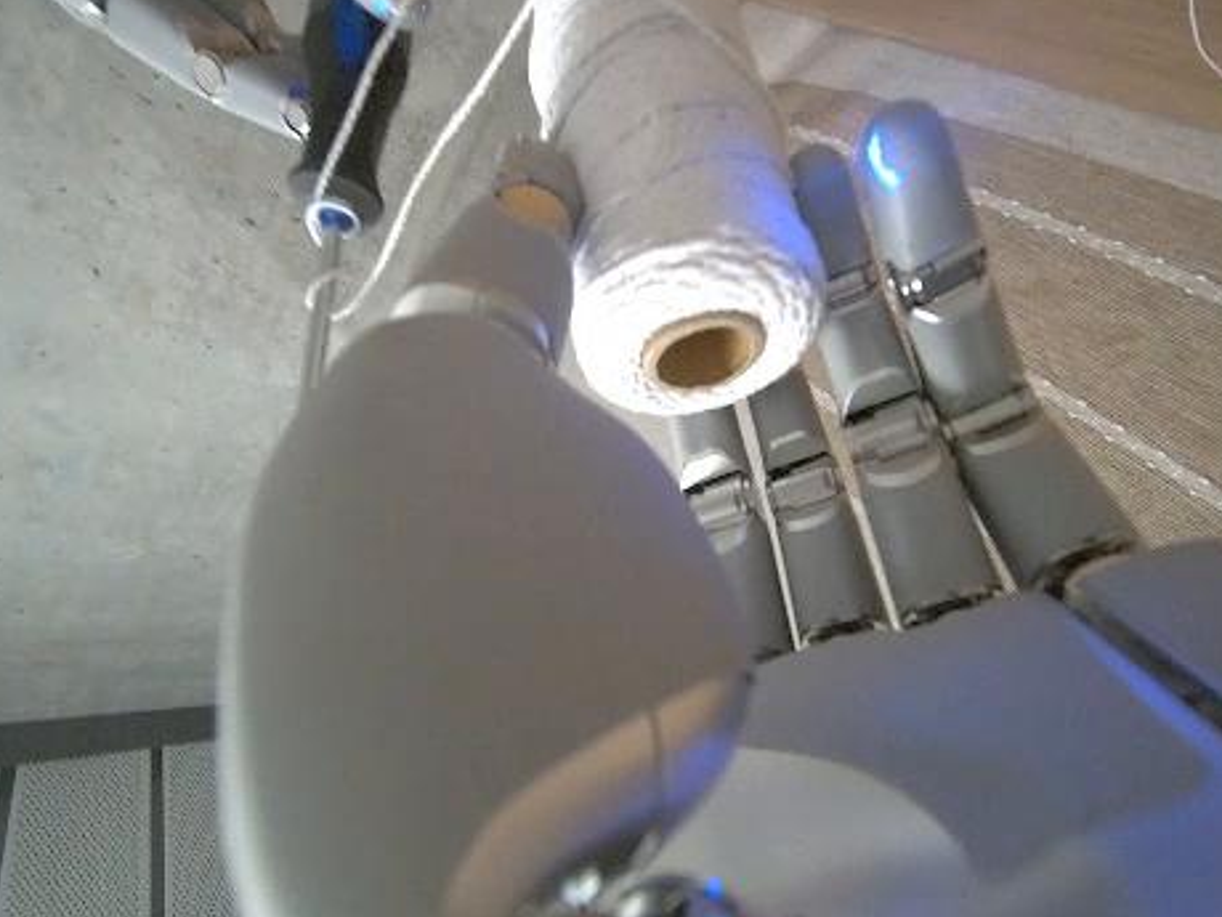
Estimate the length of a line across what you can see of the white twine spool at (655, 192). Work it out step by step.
True span ≈ 4.1 cm
Edge pixels: (584, 204), (789, 170)
Span in the image = √((789 − 584)² + (204 − 170)²) = 208 px
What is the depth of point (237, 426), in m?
0.925
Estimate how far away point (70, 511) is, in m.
0.867
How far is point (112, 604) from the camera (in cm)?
96.6
